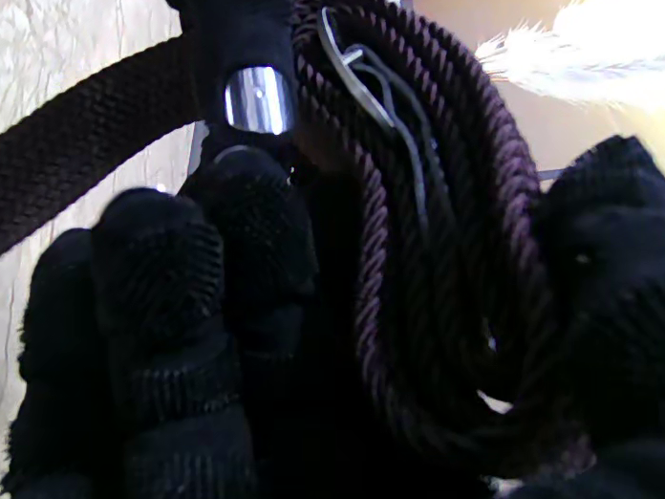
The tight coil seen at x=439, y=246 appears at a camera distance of 94 mm.
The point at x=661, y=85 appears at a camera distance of 587 mm.
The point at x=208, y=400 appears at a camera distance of 78 mm.
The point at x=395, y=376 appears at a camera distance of 92 mm.
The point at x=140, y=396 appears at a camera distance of 75 mm.
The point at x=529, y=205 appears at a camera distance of 91 mm.
